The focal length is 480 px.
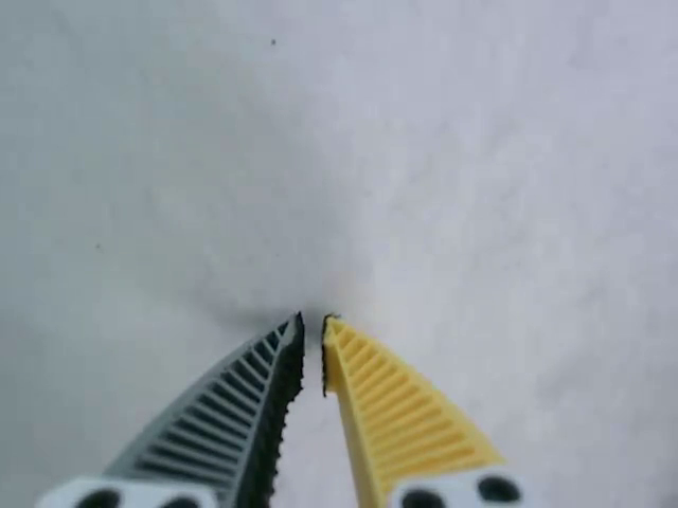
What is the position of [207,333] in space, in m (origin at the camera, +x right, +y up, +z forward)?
(-0.038, -0.022, 0.136)

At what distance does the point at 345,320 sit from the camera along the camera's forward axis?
0.133 m

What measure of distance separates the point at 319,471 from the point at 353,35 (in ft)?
0.391

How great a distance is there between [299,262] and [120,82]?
0.202 feet

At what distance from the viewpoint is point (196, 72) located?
113mm

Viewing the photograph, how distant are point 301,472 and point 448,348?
5.7 cm

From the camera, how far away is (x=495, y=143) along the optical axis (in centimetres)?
11.6

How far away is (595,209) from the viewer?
0.121m

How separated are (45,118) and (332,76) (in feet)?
0.235

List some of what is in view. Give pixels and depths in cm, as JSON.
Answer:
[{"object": "tabletop", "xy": [424, 159], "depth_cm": 11.8}]

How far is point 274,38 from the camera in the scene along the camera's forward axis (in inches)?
4.34

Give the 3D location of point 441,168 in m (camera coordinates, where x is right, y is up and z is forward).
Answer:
(0.025, 0.022, 0.119)

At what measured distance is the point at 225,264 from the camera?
0.129 meters

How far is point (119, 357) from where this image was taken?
14.0 centimetres

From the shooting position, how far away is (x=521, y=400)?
13.9 centimetres
